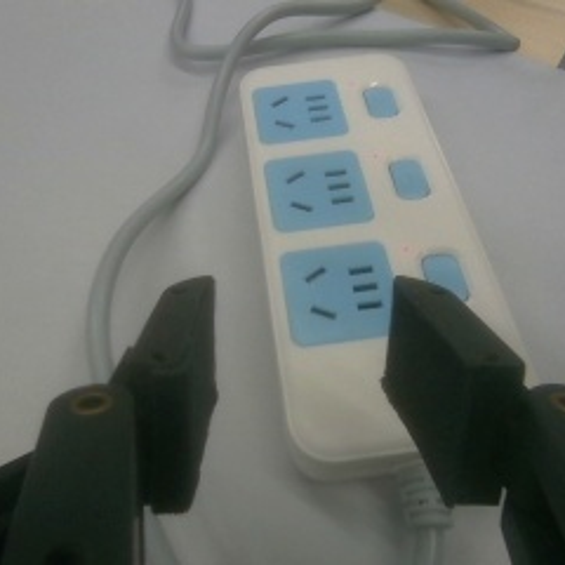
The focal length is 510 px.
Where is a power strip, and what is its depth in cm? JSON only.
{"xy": [363, 220], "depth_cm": 17.2}
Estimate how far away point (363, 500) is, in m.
0.154
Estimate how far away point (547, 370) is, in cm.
17.2
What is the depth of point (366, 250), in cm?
16.6
